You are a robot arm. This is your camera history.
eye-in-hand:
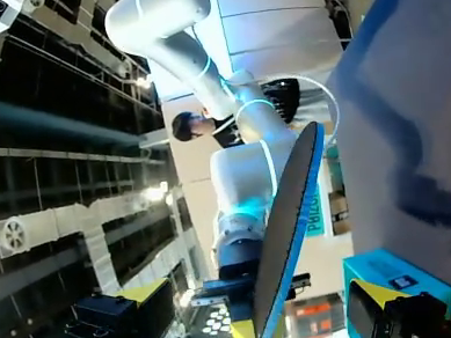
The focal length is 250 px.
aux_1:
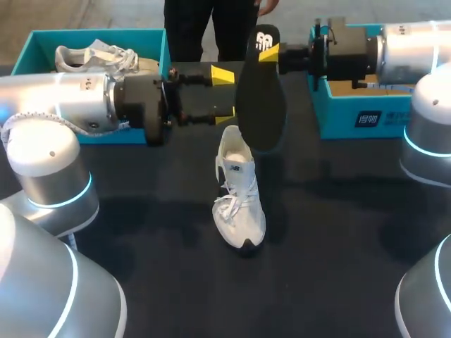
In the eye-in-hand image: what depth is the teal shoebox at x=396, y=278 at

0.40 m

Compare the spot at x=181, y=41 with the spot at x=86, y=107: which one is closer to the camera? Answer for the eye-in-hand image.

the spot at x=181, y=41

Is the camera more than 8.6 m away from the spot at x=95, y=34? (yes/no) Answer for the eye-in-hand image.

no

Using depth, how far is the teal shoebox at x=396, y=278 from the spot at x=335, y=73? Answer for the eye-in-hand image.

0.72 m

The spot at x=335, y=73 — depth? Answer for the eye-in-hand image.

0.79 m

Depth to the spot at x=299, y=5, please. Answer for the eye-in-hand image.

2.10 m

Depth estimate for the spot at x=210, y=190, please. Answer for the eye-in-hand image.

2.36 m

